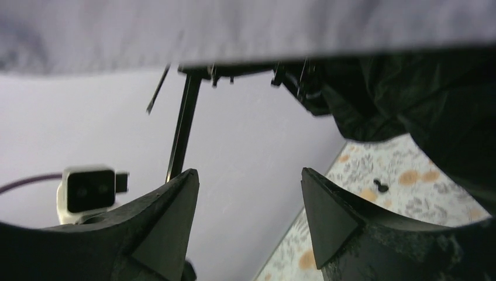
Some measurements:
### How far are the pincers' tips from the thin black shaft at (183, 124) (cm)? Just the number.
4.9

